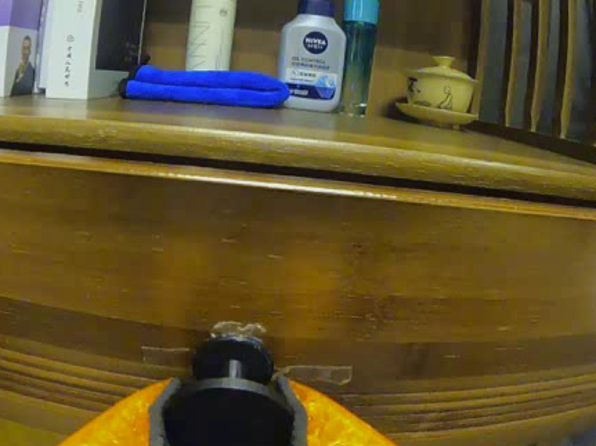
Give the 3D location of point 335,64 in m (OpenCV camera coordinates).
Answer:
(0.039, -0.172, 0.407)

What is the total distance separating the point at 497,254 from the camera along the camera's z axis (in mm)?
152

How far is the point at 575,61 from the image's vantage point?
328mm

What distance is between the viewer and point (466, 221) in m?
0.145

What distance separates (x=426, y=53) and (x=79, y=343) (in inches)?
21.30

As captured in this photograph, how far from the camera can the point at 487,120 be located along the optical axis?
49.8 cm

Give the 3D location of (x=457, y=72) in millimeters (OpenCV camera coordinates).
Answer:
(173, -180, 438)

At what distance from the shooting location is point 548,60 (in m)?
0.376

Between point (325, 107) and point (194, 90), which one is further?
point (325, 107)

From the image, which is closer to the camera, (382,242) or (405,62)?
(382,242)

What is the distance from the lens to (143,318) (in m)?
0.143

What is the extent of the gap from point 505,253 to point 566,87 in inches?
11.51

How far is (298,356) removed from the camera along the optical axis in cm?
15.7

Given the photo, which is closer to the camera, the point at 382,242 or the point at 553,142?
the point at 382,242

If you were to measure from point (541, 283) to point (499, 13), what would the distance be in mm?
468

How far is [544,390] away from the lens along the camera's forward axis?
0.614ft

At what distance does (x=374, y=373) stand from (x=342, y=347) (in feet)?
0.073

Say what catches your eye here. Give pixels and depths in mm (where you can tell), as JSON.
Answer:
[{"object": "drawer", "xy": [242, 272], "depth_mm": 141}, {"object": "round knob", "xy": [230, 412]}, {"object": "thin blue bottle", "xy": [361, 53], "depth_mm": 425}, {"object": "folded blue cloth", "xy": [206, 87], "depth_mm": 348}, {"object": "white pump bottle", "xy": [213, 6], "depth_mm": 376}, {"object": "countertop", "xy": [230, 137]}]
